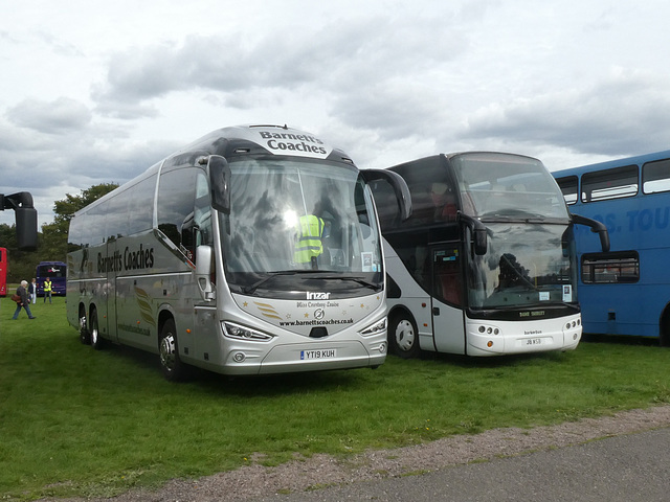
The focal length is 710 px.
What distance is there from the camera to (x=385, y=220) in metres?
14.3

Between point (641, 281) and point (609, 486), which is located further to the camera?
point (641, 281)

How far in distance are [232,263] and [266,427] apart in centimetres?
233

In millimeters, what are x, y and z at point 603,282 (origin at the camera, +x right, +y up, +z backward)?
(5847, -695, -15398)

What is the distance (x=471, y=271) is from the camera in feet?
38.3

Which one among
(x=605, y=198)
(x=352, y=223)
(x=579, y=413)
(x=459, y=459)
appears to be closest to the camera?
(x=459, y=459)

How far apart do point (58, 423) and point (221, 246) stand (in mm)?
2799

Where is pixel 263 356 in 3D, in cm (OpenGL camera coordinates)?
(-91, -133, -895)

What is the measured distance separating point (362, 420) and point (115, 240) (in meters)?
8.22

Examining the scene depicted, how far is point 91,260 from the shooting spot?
635 inches

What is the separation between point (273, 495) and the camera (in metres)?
5.17

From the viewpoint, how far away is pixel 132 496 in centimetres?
516

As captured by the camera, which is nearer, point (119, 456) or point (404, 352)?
point (119, 456)

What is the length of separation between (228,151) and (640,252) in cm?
927

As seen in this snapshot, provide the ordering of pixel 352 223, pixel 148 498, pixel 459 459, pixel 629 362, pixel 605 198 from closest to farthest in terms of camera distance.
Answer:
pixel 148 498
pixel 459 459
pixel 352 223
pixel 629 362
pixel 605 198

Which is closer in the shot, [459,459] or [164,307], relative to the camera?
[459,459]

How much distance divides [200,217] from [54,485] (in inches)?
187

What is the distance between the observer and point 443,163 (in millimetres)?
12273

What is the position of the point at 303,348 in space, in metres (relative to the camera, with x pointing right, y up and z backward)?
(-0.41, -1.27, -9.15)

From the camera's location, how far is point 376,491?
523 centimetres

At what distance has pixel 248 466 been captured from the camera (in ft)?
19.5

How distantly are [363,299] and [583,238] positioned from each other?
26.2 ft

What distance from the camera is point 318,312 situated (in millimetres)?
9234
